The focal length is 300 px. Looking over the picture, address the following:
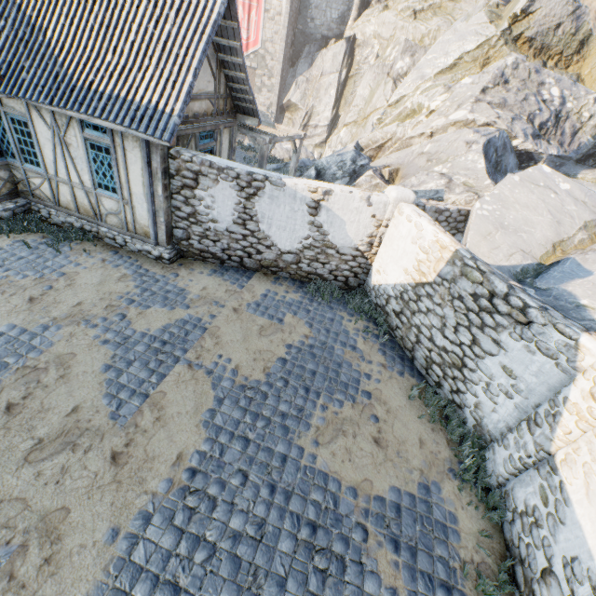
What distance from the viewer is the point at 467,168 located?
1095 centimetres

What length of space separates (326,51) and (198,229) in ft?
115

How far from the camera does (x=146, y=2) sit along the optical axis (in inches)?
263

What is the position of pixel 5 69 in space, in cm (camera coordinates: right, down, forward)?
(-682, -532, 694)

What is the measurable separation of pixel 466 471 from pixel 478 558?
49.3 inches

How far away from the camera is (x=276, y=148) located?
20.8 m

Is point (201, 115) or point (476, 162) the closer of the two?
point (201, 115)

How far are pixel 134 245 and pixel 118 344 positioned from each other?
3.63 metres

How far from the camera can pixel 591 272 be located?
5867mm

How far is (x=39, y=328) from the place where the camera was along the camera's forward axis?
6.14m

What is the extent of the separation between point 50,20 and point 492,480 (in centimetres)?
1358

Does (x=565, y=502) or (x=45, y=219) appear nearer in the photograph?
(x=565, y=502)

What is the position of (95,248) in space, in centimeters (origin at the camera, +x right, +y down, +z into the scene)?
(-586, -144, 862)

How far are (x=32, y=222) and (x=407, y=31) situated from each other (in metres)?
33.4

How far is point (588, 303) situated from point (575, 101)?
16.8m

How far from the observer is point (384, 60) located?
2727 cm

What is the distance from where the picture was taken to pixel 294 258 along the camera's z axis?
9.01 metres

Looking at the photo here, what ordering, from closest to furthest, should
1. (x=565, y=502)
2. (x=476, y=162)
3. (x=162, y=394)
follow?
(x=565, y=502) → (x=162, y=394) → (x=476, y=162)

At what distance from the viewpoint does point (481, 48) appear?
1977cm

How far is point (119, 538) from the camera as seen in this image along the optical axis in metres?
3.90

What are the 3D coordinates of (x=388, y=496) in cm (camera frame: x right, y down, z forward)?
(151, 332, 497)

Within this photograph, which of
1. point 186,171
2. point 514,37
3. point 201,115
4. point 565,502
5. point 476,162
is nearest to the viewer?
point 565,502

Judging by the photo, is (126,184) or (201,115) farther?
(201,115)
